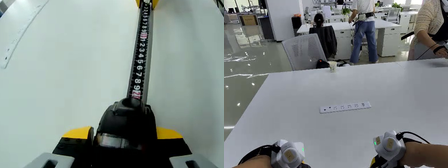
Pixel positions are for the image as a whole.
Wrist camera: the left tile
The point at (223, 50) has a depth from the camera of 0.159 meters.
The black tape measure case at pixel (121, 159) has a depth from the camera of 0.070 meters.
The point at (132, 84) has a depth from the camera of 0.169 meters.
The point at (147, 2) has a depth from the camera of 0.219 meters.
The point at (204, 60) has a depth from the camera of 0.163 meters.
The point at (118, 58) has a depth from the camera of 0.194 meters.
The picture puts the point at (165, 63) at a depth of 0.176 meters.
